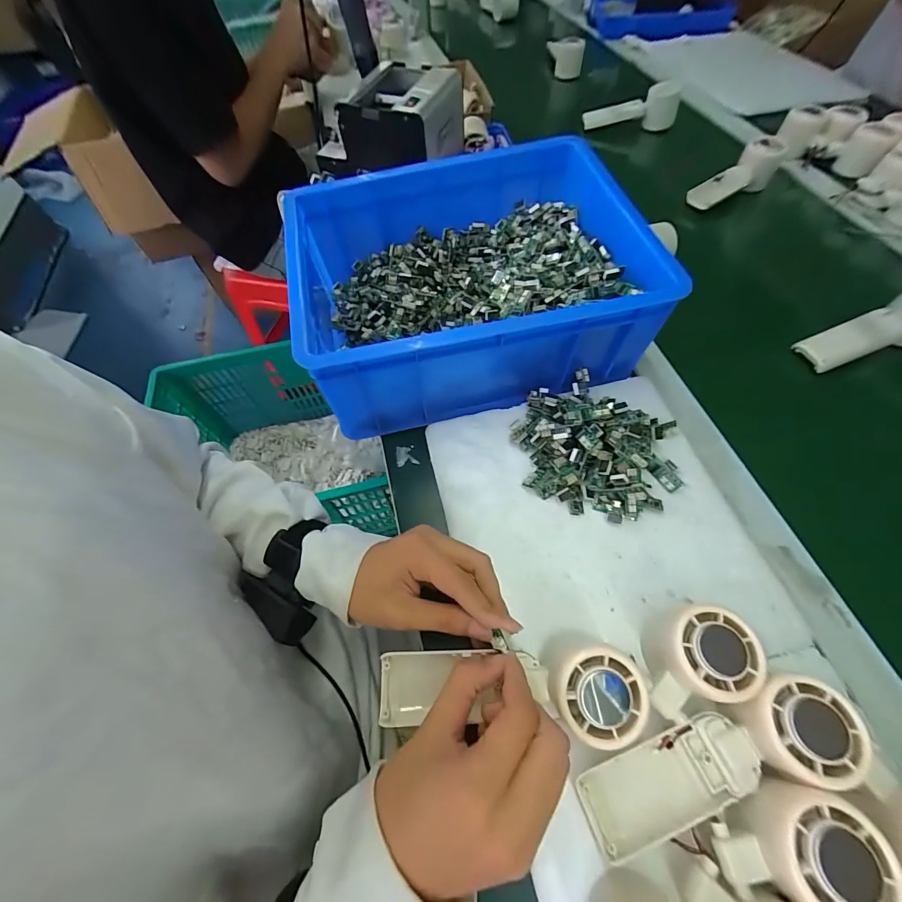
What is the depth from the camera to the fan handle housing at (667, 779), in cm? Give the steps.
Edges: (589, 825), (754, 743)
Physical size across the view ~ 11.3 cm
Apparent size = sqrt((754 - 589)**2 + (825 - 743)**2) = 184 px
Focal length ~ 380 px
Depth = focal length * physical size / apparent size = 380 * 11.3 / 184 = 23.3 cm
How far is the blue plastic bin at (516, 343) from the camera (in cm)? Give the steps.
Edges: (292, 356), (687, 273)
Physical size across the view ~ 44.2 cm
Apparent size = sqrt((687 - 292)**2 + (356 - 273)**2) = 404 px
Depth = focal length * physical size / apparent size = 380 * 44.2 / 404 = 41.6 cm
